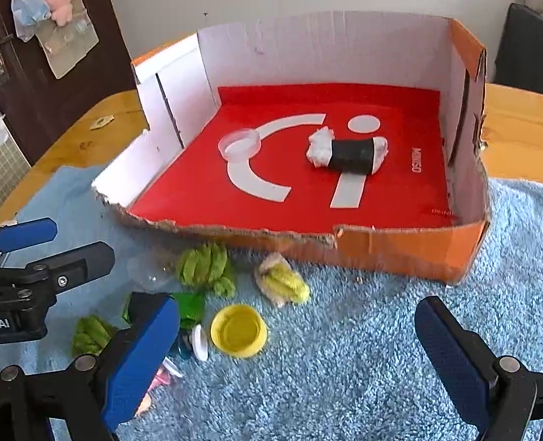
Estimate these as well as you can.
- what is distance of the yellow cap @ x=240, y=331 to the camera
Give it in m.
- 0.168 m
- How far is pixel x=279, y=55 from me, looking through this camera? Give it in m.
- 0.299 m
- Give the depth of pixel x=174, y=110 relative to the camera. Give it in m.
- 0.299 m
